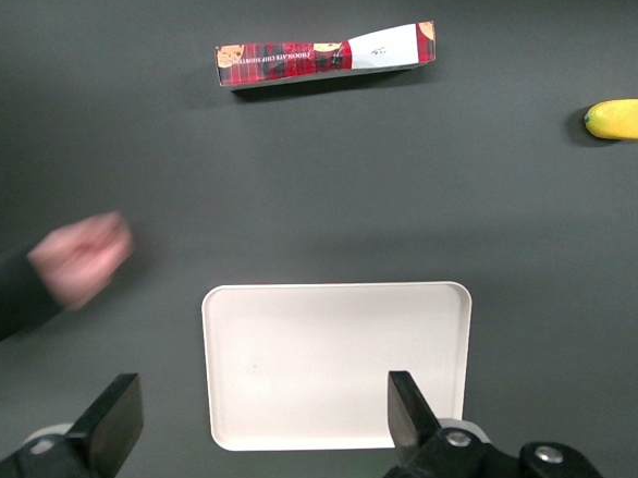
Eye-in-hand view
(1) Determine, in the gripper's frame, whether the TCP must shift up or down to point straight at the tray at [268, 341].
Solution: down
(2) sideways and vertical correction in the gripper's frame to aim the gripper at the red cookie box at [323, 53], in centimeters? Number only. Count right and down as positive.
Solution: (4.7, -19.9)
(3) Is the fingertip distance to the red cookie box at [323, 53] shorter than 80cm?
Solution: Yes
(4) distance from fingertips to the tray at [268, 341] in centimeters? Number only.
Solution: 42.8
